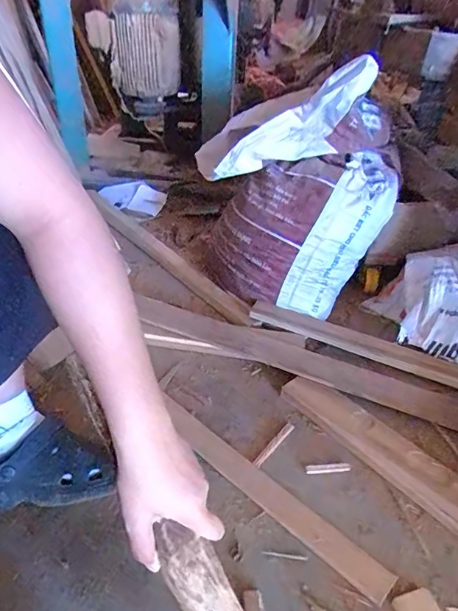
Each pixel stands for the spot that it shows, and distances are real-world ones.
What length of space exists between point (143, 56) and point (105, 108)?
21.35 inches

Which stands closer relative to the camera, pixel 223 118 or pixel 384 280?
pixel 384 280

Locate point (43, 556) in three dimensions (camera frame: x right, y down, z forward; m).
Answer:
(-0.219, 0.296, 0.503)

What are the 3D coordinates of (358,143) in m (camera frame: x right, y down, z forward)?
(0.247, -0.307, 0.812)

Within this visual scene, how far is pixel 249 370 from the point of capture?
77.1 cm

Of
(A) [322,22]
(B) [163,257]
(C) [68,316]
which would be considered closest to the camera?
(C) [68,316]

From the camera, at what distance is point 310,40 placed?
1.82m

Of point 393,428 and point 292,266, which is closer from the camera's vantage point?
point 393,428

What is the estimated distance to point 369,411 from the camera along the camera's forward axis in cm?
68.3

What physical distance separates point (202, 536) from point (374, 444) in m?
0.34

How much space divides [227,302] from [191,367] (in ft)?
0.61

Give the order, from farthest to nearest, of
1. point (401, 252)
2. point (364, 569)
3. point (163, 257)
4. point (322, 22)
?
point (322, 22) → point (163, 257) → point (401, 252) → point (364, 569)

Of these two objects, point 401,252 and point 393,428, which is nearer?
point 393,428

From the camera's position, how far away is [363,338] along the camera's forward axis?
31.33 inches

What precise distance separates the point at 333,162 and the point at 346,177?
40mm

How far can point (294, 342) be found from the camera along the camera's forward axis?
0.80 metres

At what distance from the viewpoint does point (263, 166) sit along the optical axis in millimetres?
833

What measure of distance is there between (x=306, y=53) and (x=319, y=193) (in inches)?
56.50

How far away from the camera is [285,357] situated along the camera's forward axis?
763 mm

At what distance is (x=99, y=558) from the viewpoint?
511mm

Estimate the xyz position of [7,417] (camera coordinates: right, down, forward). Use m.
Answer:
(-0.271, 0.137, 0.524)

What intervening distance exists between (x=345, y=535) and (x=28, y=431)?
419 millimetres

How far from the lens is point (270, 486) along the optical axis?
587mm
